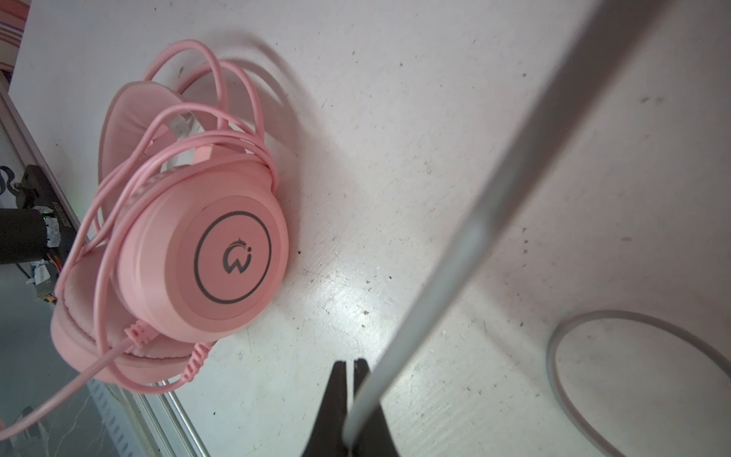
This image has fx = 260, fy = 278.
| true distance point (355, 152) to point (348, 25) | 0.08 m |
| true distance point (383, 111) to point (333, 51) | 0.06 m |
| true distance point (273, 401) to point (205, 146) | 0.19 m |
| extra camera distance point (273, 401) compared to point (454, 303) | 0.06 m |
